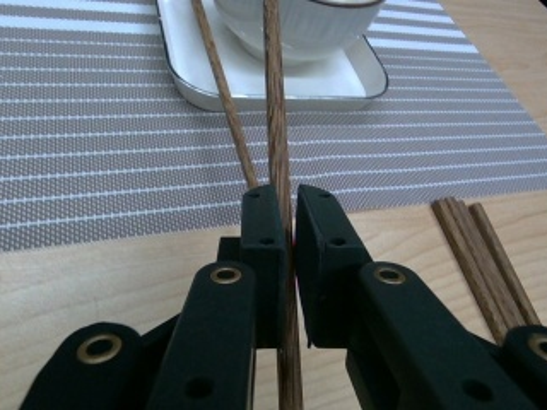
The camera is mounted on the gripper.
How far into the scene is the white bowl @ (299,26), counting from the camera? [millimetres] 205 mm.
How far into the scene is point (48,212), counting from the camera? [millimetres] 162 mm.
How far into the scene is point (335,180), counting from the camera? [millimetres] 221 mm.
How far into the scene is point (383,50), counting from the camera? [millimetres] 315 mm.
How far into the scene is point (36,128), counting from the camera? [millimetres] 182 mm.
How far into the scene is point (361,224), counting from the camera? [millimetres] 210 mm.
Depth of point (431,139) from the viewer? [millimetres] 269 mm.
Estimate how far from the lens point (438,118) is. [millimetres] 285 mm.
